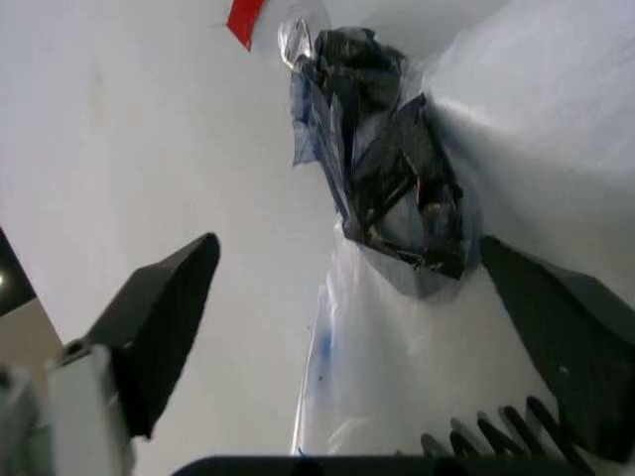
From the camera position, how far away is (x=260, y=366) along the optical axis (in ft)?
0.992

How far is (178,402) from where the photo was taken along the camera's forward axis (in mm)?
432

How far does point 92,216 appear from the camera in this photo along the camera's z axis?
1.479 ft

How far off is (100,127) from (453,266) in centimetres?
40.7

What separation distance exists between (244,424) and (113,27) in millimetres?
330

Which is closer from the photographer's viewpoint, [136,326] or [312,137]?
[136,326]

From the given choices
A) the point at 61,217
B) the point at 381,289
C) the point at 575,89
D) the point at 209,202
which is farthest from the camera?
the point at 61,217

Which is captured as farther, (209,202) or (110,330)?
(209,202)

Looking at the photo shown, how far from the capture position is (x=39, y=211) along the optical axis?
23.06 inches

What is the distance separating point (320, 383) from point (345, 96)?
0.569ft

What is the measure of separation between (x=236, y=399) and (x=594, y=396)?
12.67 inches

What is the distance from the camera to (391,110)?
143 mm

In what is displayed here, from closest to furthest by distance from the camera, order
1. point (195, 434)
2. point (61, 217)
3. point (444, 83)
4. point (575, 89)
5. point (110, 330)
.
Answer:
point (110, 330) → point (575, 89) → point (444, 83) → point (195, 434) → point (61, 217)

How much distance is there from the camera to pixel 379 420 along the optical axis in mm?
193

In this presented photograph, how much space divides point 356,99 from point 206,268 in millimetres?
89

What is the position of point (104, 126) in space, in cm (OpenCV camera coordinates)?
(-24.1, -10.0, 36.8)

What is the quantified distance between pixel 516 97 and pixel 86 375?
14.2 centimetres

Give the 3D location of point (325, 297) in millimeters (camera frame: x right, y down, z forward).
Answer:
(8, 30, 234)

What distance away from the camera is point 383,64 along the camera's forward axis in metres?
0.148

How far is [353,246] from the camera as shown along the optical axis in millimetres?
186

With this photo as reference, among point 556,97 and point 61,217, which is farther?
point 61,217

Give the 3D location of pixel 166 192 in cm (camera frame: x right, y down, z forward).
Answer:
(-15.0, -3.7, 32.6)

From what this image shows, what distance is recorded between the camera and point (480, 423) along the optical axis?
6.03 inches
